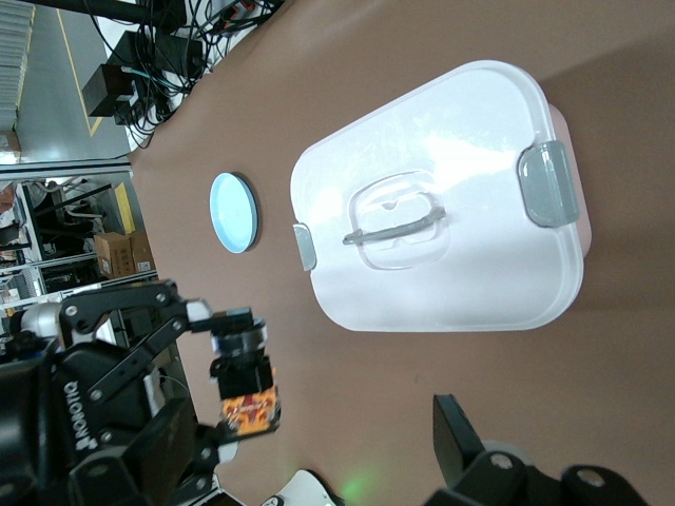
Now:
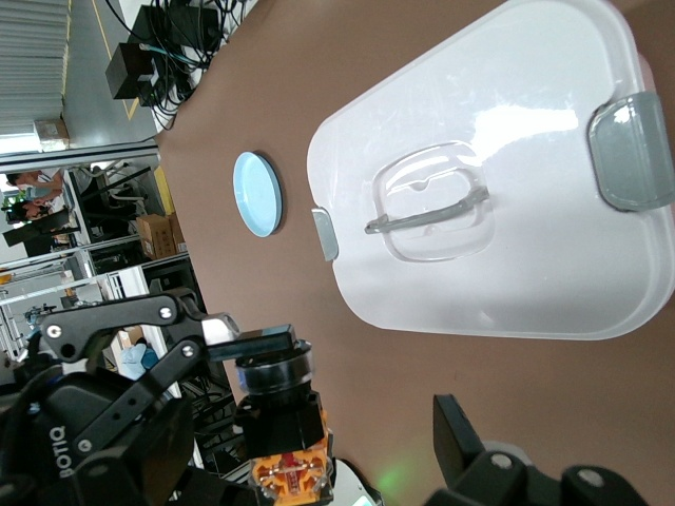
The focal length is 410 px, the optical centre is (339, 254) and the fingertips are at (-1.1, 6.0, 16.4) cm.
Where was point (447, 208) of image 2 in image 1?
[413, 223]
